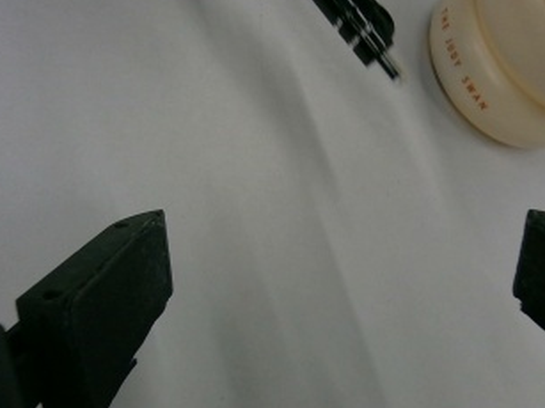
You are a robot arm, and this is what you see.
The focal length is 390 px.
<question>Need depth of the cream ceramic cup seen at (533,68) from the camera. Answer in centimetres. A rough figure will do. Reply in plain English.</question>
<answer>The distance between the camera and the cream ceramic cup seen at (533,68) comes out to 14 centimetres.</answer>
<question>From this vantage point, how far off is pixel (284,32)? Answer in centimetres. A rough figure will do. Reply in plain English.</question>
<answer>The depth of pixel (284,32) is 17 centimetres.</answer>
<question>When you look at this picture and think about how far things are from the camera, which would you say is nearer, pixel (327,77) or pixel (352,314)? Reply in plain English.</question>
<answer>Checking pixel (327,77) against pixel (352,314), the one with less depth is pixel (352,314).</answer>
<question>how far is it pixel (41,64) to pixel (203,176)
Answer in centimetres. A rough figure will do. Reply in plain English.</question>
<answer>distance from pixel (41,64) to pixel (203,176) is roughly 7 centimetres</answer>
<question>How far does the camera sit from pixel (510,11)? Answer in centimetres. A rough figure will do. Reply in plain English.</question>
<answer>From the lens, pixel (510,11) is about 14 centimetres away.</answer>
